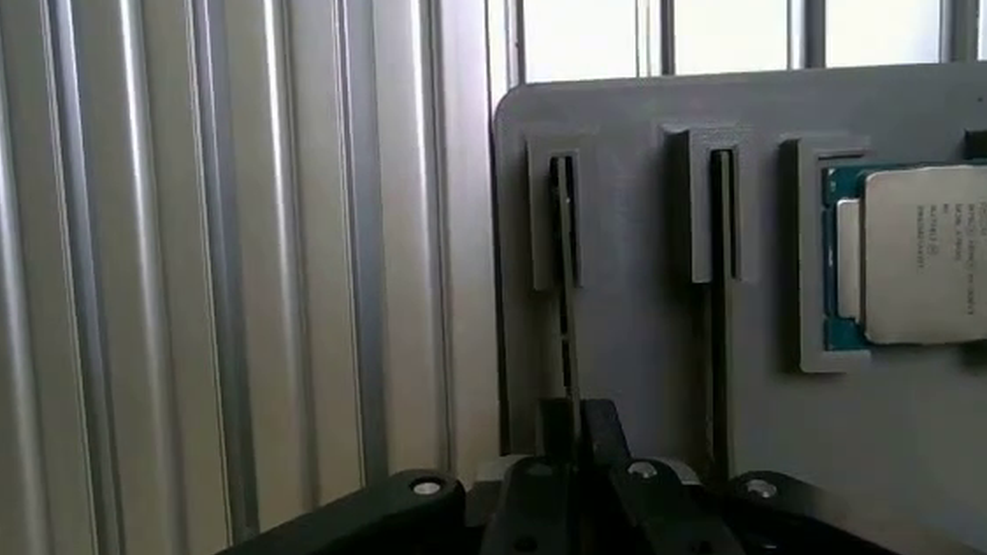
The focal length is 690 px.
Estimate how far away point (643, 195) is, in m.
0.18
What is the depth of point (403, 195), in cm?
18.8
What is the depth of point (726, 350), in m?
0.17
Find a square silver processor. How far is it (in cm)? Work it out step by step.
Position in the image: (942, 227)
Edge pixels: (941, 167), (945, 343)
Apparent size = √((945 - 941)² + (343 - 167)²) = 176 px
Real size ≈ 4.2 cm
Distance = focal length · real size / apparent size = 690 · 4.2 / 176 = 16.5 cm
